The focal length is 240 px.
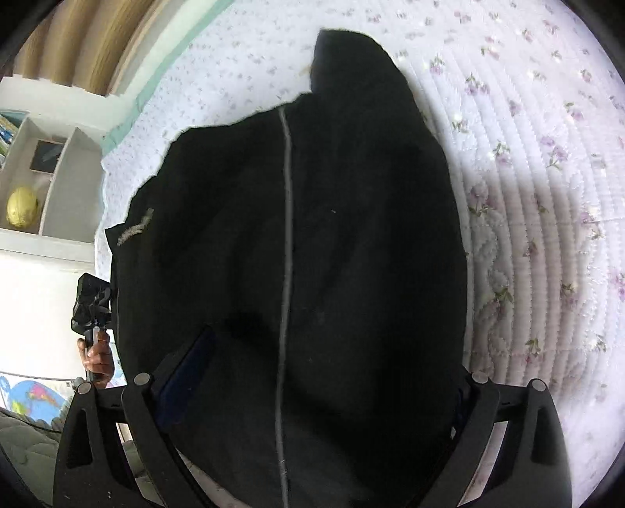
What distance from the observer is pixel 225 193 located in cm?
15.0

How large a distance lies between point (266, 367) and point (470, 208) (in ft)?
0.50

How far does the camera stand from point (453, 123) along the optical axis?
0.13 meters

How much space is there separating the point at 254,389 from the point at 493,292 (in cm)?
14.8

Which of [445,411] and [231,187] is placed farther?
[231,187]

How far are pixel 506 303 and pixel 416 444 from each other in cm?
9.7

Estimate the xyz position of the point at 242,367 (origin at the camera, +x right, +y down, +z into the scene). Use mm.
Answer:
(-37, 55, 116)

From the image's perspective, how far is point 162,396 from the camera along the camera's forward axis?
0.07 meters

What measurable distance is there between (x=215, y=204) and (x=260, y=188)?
35 millimetres

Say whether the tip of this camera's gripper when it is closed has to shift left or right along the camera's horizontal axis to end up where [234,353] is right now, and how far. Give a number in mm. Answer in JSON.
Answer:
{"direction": "left", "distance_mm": 44}

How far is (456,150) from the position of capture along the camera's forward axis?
0.13 metres

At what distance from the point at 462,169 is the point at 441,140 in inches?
1.08

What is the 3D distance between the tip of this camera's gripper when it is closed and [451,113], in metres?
0.18

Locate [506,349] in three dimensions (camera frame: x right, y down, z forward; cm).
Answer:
(11.8, 5.2, 10.4)

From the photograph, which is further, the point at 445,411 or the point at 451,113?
the point at 451,113

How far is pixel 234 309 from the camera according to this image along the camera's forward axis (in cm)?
12.9

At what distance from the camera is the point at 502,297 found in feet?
0.36

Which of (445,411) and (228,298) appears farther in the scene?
(228,298)

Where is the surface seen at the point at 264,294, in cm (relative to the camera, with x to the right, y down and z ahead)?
(-2.6, 1.6, 12.6)

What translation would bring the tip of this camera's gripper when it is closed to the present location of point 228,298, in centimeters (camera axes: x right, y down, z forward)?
(-4.9, -1.7, 0.2)

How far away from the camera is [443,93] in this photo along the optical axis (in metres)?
0.13

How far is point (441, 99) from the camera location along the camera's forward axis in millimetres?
133

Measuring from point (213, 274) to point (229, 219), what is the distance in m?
0.04

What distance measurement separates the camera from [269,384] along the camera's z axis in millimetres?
110
